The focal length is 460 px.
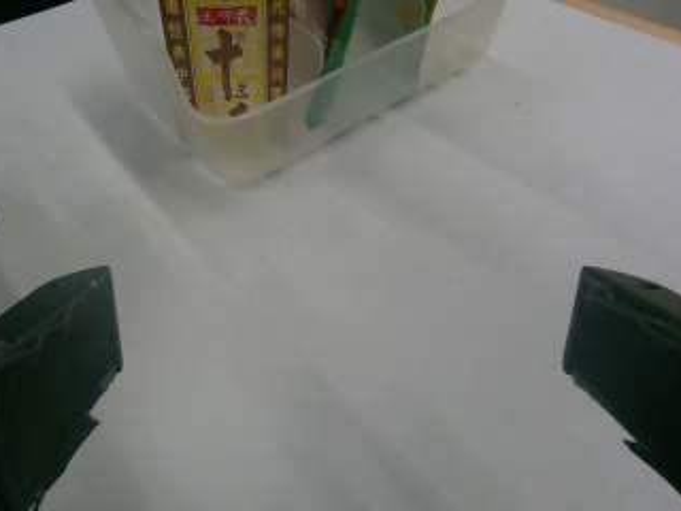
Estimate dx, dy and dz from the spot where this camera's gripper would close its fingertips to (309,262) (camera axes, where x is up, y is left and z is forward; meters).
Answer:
(0.003, 0.014, 0.109)

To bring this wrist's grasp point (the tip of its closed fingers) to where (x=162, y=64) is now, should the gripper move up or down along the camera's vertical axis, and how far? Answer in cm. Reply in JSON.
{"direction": "up", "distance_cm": 9.1}

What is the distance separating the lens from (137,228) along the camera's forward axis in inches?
9.20

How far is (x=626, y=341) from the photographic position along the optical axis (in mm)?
77

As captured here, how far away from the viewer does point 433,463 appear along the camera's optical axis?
0.556 feet

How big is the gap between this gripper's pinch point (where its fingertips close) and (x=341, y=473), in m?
0.09

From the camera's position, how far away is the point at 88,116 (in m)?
0.29

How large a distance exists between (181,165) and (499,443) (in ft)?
0.69

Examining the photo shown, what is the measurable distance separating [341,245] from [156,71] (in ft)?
0.40

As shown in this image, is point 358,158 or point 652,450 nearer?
point 652,450

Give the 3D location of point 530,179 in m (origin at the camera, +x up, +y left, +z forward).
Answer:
(0.040, -0.101, 0.256)

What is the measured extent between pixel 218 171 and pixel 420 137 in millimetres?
119

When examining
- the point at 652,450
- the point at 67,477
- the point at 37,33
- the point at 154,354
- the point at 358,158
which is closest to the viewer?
the point at 652,450

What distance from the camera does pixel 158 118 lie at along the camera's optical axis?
28.4 centimetres

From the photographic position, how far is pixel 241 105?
0.794 ft

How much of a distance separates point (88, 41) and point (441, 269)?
1.084 ft

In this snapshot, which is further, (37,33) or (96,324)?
(37,33)

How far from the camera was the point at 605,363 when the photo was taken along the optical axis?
81 millimetres

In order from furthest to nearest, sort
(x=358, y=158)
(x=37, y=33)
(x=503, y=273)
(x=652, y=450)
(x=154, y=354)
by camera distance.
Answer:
(x=37, y=33) → (x=358, y=158) → (x=503, y=273) → (x=154, y=354) → (x=652, y=450)

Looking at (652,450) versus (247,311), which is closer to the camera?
(652,450)

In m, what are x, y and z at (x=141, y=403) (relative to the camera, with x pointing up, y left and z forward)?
(-0.060, 0.080, 0.180)

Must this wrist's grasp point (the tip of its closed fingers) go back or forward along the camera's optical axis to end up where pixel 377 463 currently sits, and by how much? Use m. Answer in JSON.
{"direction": "forward", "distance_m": 0.057}

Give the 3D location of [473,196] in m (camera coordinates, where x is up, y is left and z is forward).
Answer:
(0.031, -0.069, 0.248)

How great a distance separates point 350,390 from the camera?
0.18m

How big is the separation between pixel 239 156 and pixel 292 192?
3.7 cm

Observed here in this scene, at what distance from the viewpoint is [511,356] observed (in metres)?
0.20

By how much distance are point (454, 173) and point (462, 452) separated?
14.6 cm
